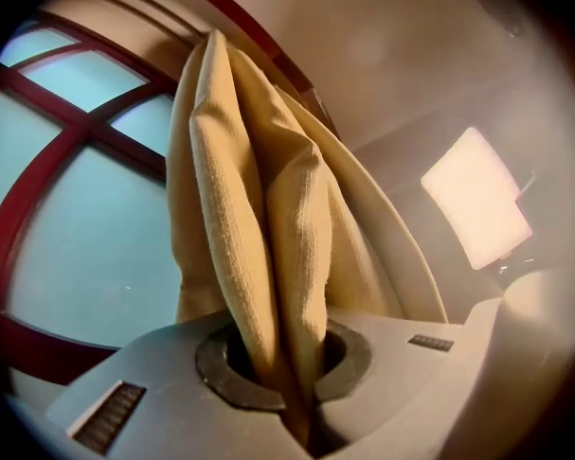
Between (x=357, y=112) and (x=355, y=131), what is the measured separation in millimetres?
195

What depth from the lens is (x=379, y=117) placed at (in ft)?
3.452

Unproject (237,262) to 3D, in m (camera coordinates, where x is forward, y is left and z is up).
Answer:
(0.061, 0.022, -0.015)

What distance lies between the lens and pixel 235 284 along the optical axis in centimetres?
6.0

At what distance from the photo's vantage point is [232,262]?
0.060m

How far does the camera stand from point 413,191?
0.934 meters

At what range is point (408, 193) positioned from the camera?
0.953m

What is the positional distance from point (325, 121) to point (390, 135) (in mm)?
1227

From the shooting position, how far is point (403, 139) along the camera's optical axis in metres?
1.061

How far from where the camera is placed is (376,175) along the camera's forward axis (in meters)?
1.134

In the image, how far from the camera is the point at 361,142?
1.291 metres

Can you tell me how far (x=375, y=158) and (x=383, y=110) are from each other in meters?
0.509

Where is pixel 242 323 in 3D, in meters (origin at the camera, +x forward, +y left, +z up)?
(0.060, 0.021, -0.045)

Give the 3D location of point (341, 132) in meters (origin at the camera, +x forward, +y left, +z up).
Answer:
(1.197, -0.537, 0.952)

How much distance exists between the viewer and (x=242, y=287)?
6.0 cm

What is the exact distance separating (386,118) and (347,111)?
1.504 feet

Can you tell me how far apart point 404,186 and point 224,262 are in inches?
55.76
